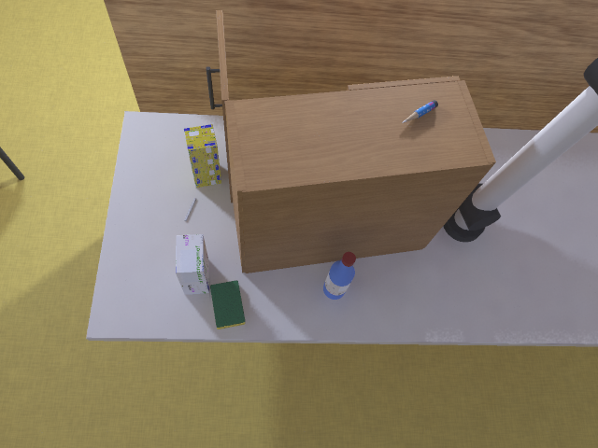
Prompt: What distance separates the sponge @ (x=227, y=304) from the camera?
A) 2.0 ft B) 8.6 ft C) 1.0 ft D) 4.2 ft
Response: D

Prompt: Can you tell me whether the bottle @ (x=340, y=276) or point (x=134, y=109) is closer to the camera?
A) point (x=134, y=109) B) the bottle @ (x=340, y=276)
Response: B

Prompt: Need depth of point (x=259, y=216) from the camera.
A) 5.2 ft B) 3.4 ft
Response: B

Prompt: If I'm looking through this camera, how far away is point (x=303, y=252)?
A) 2.2 ft B) 4.1 ft
Response: B

Prompt: Guess how far the box @ (x=192, y=264) is from the lens.
A) 1.8 ft B) 3.8 ft C) 0.9 ft
Response: B

